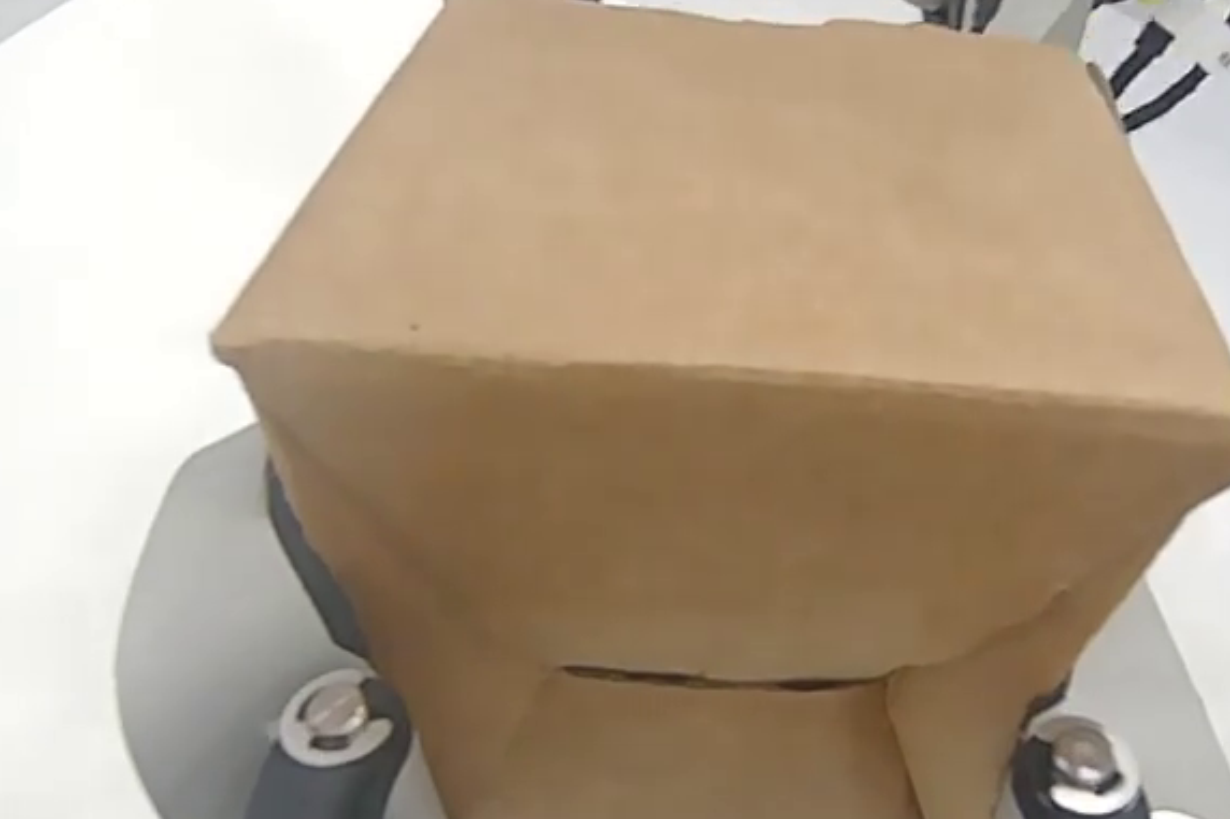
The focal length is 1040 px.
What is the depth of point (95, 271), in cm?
37.3
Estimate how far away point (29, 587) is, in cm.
29.1
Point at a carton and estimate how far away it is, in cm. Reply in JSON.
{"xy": [710, 259], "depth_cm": 8.2}
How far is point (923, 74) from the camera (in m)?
0.109
